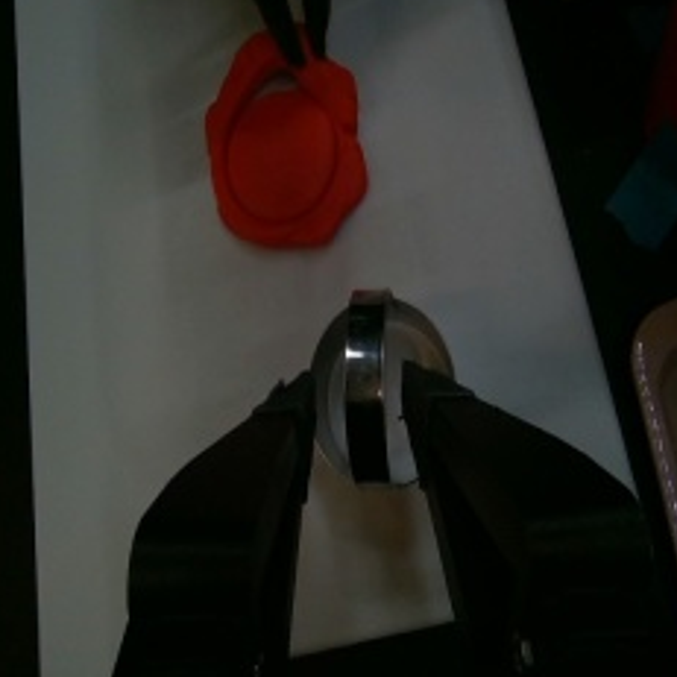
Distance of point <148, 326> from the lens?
Approximately 23.0 cm.
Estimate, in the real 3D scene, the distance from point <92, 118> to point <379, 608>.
Approximately 24.5 cm.
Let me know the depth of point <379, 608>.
Approximately 19.2 cm.
